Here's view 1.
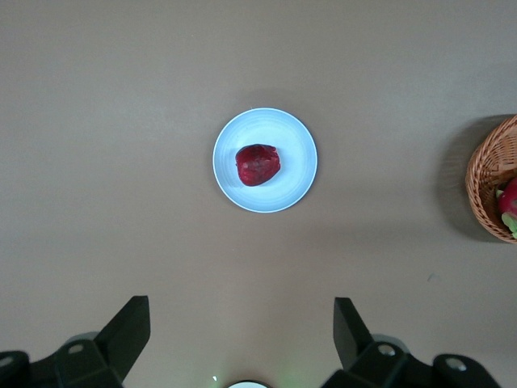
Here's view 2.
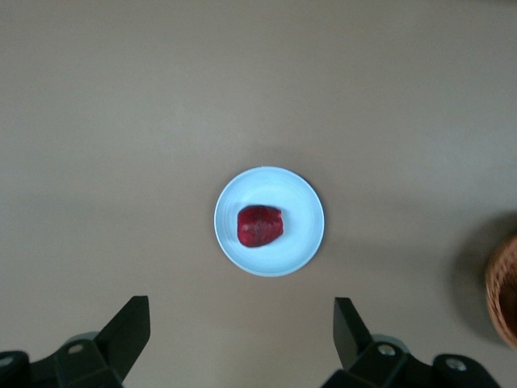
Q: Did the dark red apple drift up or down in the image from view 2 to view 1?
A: up
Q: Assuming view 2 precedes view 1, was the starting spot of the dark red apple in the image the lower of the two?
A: yes
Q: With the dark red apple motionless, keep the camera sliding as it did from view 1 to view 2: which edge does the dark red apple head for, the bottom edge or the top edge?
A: the bottom edge
